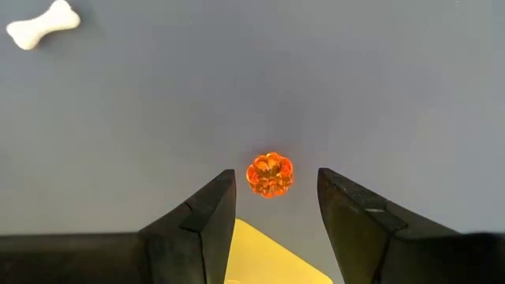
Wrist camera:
Q: Test item: indicate whether the white bone is located left or right of the gripper.
A: left
Q: Give the vertical distance between the gripper's pointing direction and the white bone in the hand-mounted camera view. No need to be exact.
A: 7 centimeters up
Q: If the gripper moves 2 centimeters in the direction it points, is it still short of the white bone, or not?
A: no
